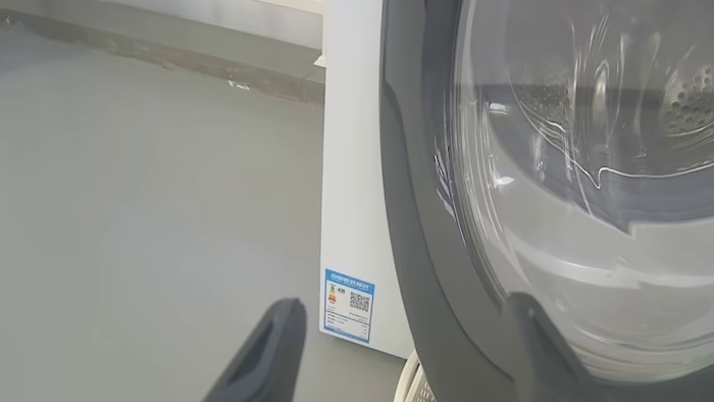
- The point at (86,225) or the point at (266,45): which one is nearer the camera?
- the point at (86,225)
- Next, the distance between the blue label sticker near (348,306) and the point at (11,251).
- 0.512 metres
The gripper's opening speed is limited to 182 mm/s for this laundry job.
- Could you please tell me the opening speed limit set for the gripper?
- 182 mm/s
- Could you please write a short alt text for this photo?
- A gripper's view of a white front-loading washing machine with a round glass door, standing on a grey floor.
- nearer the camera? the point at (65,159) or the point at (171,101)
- the point at (65,159)
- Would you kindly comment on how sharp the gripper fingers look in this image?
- The dark gripper fingers along the bottom edge look blurry and out of focus.
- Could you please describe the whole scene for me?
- A white appliance with a large round transparent door in a dark grey frame fills the right side, and a sticker with a QR code is on its white panel. A plain grey floor takes up most of the left side, with a ledge along the top. Part of an off-white plastic item with slots shows at the bottom, between two dark gripper fingers.
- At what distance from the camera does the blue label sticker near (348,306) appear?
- 0.631 metres
